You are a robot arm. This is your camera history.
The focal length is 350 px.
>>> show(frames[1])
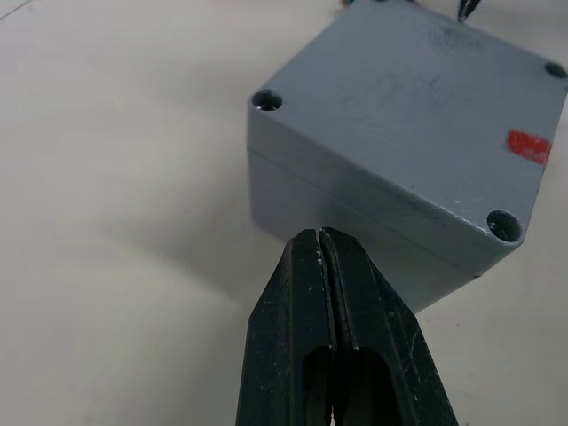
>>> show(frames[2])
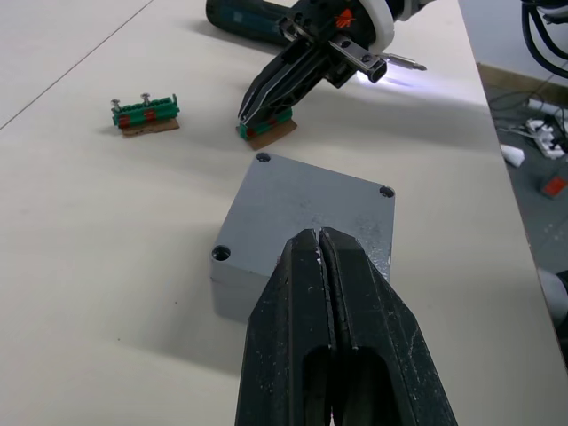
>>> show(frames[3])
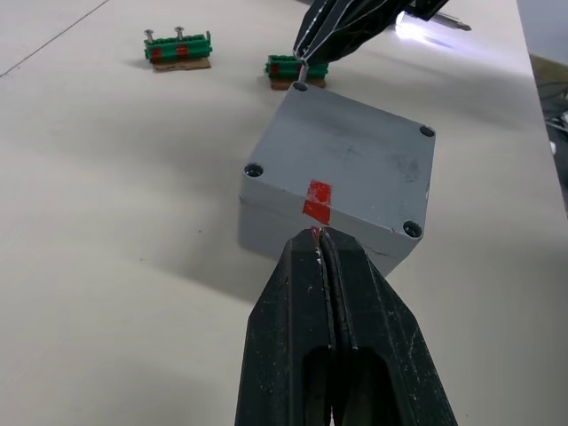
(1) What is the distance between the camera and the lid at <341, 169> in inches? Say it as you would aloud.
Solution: six inches
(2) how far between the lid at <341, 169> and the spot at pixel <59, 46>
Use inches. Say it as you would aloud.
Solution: nine inches
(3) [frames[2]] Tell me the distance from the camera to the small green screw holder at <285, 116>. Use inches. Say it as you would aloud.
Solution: eleven inches
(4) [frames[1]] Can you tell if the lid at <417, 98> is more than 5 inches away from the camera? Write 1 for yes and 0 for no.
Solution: 0
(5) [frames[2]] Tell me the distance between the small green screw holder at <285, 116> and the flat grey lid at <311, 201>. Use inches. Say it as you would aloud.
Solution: five inches
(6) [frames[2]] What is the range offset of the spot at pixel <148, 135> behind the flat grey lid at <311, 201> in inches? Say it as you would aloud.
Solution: four inches
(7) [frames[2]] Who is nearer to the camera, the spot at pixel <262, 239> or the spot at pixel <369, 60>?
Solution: the spot at pixel <262, 239>
